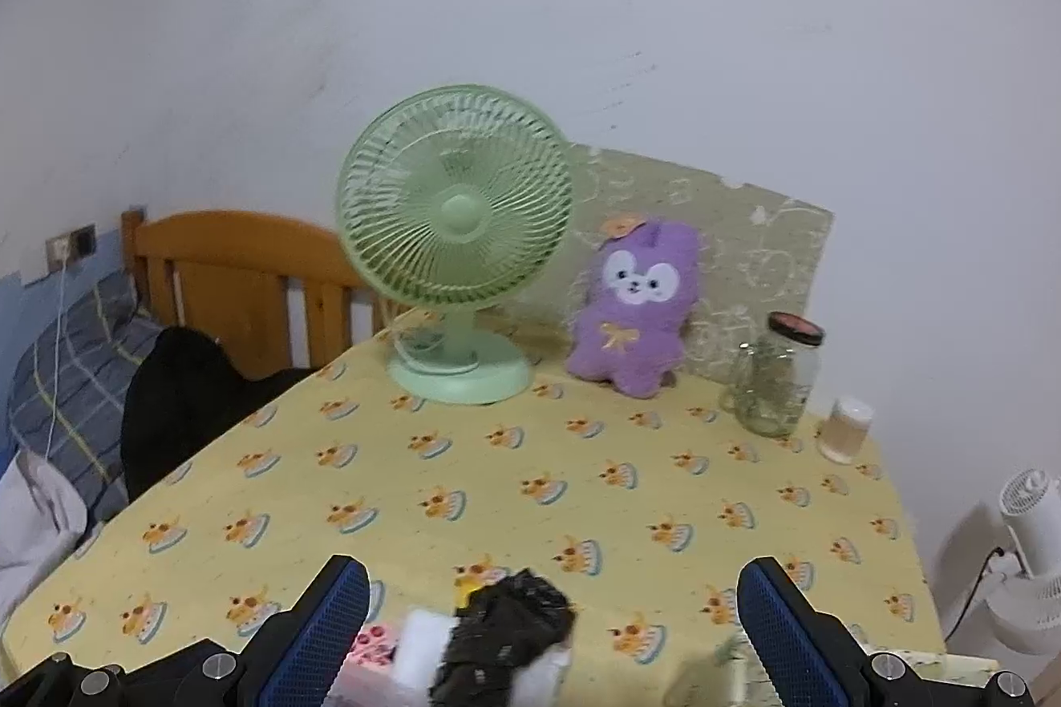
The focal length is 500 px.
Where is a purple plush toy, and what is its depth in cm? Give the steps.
Location: (642, 295)
Endpoints: (589, 293), (685, 316)
Apparent span = √((685 − 589)² + (316 − 293)²) = 99 px
True span ≈ 11.9 cm
Distance from the camera = focal length × true span / apparent span = 500 × 11.9 / 99 = 60.1 cm
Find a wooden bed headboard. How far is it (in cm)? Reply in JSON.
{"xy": [228, 262], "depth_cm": 80.4}
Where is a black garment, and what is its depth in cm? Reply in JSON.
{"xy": [188, 393], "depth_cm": 68.7}
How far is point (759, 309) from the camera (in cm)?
60.8
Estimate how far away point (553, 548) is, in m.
0.37
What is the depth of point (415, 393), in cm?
53.0
